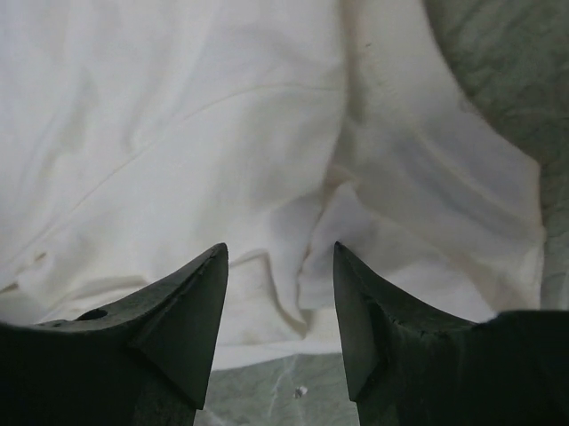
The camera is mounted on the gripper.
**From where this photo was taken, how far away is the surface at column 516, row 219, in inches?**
5.8

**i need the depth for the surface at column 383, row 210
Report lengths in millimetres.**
162

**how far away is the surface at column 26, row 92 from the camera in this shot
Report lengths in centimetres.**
19.3

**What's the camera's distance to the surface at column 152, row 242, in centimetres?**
20.5

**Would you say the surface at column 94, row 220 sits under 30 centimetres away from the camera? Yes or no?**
yes

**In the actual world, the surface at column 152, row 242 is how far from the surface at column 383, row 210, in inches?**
5.2

